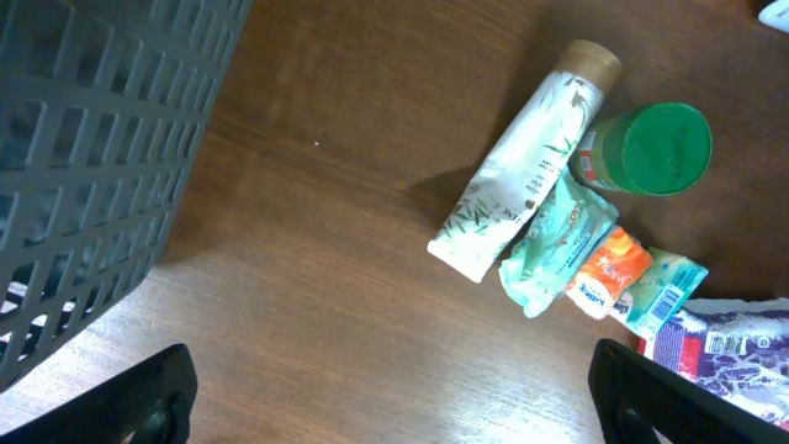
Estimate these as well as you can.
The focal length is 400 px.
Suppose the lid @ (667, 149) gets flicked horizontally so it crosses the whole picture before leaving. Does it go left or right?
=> left
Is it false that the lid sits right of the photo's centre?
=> no
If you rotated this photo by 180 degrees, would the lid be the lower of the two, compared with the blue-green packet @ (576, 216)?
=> yes
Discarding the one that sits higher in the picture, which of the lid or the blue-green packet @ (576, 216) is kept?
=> the blue-green packet
